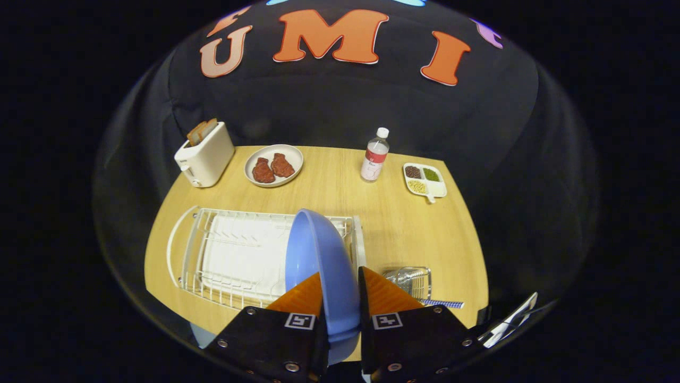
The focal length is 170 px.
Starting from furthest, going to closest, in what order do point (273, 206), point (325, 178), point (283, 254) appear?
point (325, 178) > point (273, 206) > point (283, 254)

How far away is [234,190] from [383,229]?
0.45 m

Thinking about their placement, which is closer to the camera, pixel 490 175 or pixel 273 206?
pixel 273 206

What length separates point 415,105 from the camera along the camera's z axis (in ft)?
1.54

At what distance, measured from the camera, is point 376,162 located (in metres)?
0.43

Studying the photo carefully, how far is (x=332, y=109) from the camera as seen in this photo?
50.9 cm

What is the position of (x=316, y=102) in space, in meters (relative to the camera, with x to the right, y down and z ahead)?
(-0.094, -0.360, 0.488)

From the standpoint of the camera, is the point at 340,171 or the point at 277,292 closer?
the point at 277,292

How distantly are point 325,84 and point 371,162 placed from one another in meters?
0.33

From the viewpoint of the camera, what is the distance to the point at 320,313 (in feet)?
0.24

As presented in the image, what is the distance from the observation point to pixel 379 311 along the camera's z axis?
0.07m

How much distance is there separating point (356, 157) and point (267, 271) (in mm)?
465

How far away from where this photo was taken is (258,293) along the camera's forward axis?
0.933ft

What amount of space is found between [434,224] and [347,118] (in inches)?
18.63

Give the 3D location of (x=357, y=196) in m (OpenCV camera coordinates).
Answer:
(0.035, -0.006, 0.471)

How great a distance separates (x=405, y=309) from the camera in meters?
0.07

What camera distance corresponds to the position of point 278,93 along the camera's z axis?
1.494 ft

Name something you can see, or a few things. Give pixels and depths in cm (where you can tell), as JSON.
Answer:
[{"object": "dish rack", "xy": [234, 255], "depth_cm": 32.7}, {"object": "basket", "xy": [411, 279]}, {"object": "blue plate", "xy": [321, 266], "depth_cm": 9.7}, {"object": "spoon", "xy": [443, 304]}]
